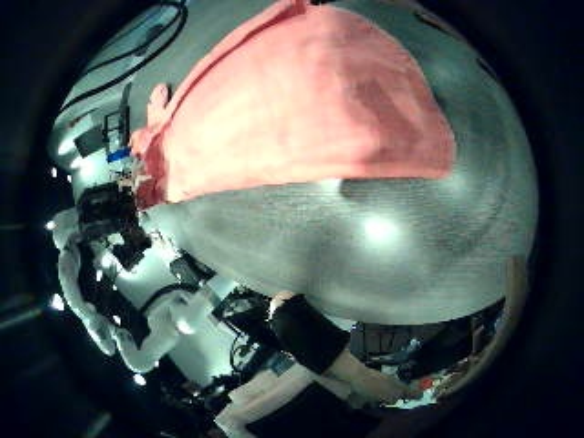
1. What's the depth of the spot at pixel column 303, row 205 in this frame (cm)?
15.3 cm.
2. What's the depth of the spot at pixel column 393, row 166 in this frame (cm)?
7.7 cm.
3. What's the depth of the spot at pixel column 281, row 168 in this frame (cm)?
12.3 cm.
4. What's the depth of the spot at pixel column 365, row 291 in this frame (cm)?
16.4 cm.
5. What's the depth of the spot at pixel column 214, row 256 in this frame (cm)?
35.5 cm.
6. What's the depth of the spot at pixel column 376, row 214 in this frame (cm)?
11.8 cm.
